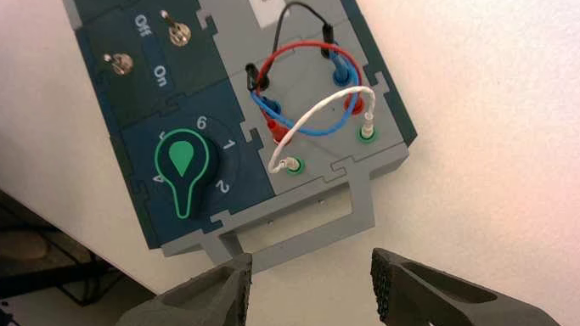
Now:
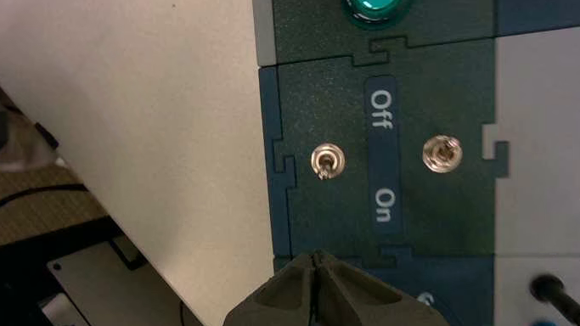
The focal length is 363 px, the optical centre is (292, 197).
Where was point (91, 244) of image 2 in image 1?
[39, 289]
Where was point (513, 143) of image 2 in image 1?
[213, 15]
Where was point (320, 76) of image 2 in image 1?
[107, 23]
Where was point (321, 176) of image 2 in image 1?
[121, 74]
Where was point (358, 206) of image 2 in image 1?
[147, 83]
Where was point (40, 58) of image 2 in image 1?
out of view
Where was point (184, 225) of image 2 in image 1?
[81, 189]
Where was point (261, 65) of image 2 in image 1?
[75, 30]
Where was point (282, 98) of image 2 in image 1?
[90, 43]
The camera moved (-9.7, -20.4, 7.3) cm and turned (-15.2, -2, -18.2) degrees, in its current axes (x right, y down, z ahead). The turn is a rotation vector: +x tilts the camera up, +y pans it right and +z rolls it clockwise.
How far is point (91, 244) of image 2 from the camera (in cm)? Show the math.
Match in image 1: (39, 289)
Lens distortion: small
Corrected for the turn = (39, 289) rotated by (15.2, 2, 18.2) degrees = (57, 113)
Disparity in y = 113 - 244 = -131 px
Pixels from centre = 113 - 197 = -84 px
Depth = (focal length * move down - pixels from centre * move ahead) / disparity = (363 * (-20.4) - (-84) * 7.3) / (-131) = (-7405.2 - (-613.2)) / (-131) = -6792 / (-131) = 51.8 cm
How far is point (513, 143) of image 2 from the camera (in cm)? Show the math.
Match in image 1: (213, 15)
Lens distortion: small
Corrected for the turn = (213, 15) rotated by (15.2, 2, 18.2) degrees = (301, -143)
Disparity in y = -143 - 143 = -286 px
Pixels from centre = -143 - 197 = -340 px
Depth = (focal length * move down - pixels from centre * move ahead) / disparity = (363 * (-20.4) - (-340) * 7.3) / (-286) = (-7405.2 - (-2482)) / (-286) = -4923.2 / (-286) = 17.2 cm
